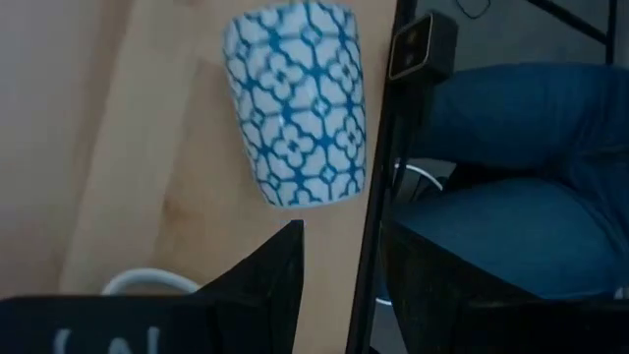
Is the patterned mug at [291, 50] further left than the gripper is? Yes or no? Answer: Yes.
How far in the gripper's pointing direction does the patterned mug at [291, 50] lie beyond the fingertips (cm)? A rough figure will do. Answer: 8
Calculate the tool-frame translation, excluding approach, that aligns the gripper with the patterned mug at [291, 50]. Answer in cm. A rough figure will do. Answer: 2 to the left, then 6 up
